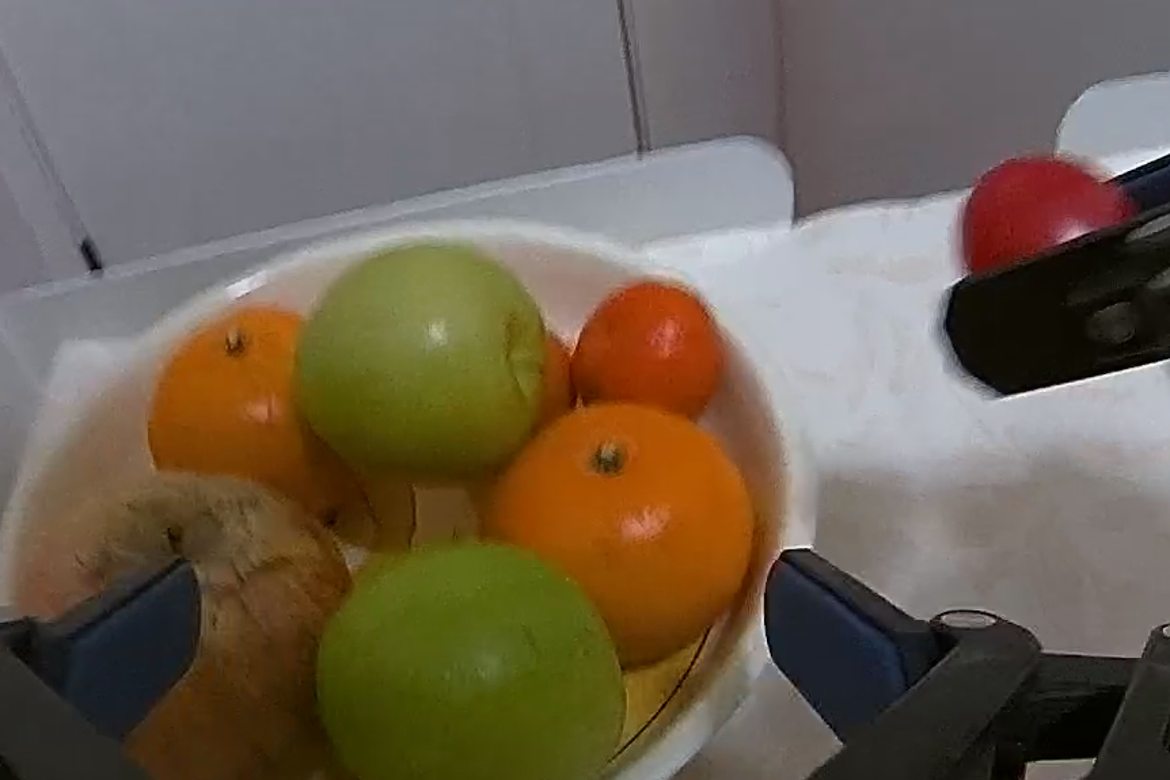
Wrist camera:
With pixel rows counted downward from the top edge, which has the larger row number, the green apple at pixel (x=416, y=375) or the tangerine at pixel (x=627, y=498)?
the tangerine
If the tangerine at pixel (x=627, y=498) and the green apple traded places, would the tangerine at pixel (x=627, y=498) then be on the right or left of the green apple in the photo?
left
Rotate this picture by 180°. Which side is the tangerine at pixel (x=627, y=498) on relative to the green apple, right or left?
left
